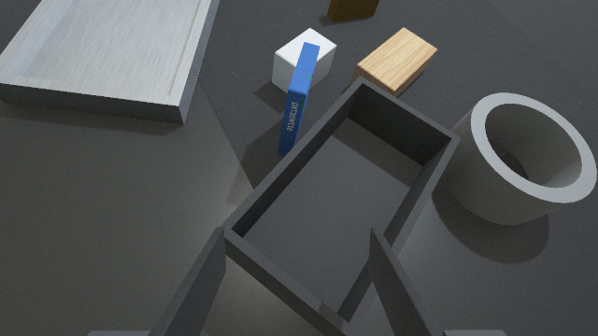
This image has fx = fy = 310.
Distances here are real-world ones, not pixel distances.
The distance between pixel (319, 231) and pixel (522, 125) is 0.20 m.
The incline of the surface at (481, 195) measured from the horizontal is 90 deg.
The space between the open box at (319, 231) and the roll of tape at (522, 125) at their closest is 0.01 m.
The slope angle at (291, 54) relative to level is 0 deg.
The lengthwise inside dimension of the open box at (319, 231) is 0.15 m.
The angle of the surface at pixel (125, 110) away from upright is 0 deg.
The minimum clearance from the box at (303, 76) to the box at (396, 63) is 0.06 m.
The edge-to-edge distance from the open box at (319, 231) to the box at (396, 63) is 0.03 m.
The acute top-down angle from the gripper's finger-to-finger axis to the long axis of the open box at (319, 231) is 54 deg.
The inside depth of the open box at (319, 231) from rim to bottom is 0.04 m.
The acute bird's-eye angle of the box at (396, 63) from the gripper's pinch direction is 48 deg.
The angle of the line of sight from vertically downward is 30 deg.
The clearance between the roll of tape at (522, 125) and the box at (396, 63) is 0.06 m.
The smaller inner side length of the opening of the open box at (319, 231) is 0.08 m.
